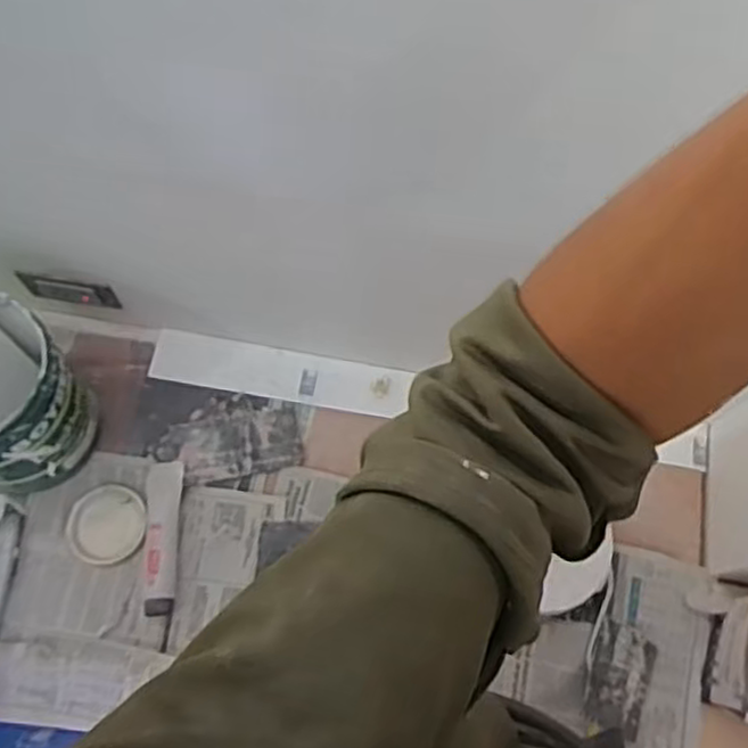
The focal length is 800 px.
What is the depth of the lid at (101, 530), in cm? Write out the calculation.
Edge pixels: (105, 484), (105, 567)
Real span ≈ 9.7 cm
Span in pixels = 567 - 484 = 83 px
Distance from the camera = focal length * real span / span in pixels = 800 * 9.7 / 83 = 93.5 cm
